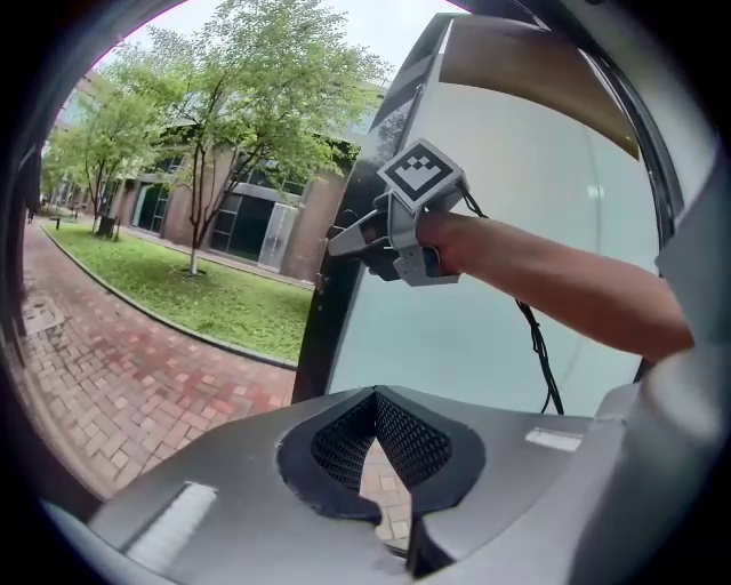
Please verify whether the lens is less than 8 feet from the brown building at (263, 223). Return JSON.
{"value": false}
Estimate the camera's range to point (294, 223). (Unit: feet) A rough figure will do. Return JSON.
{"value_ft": 19}
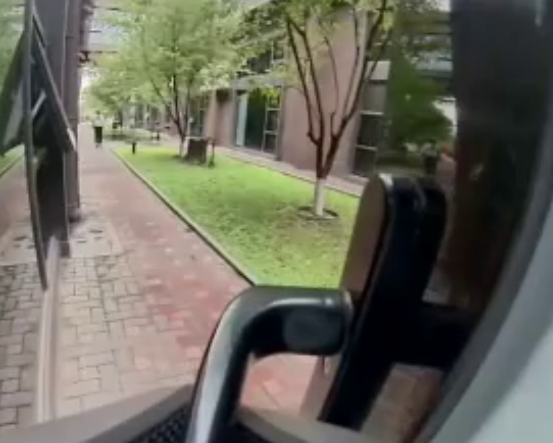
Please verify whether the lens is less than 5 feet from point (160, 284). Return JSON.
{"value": false}
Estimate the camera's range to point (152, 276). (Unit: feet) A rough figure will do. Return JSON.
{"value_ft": 8}
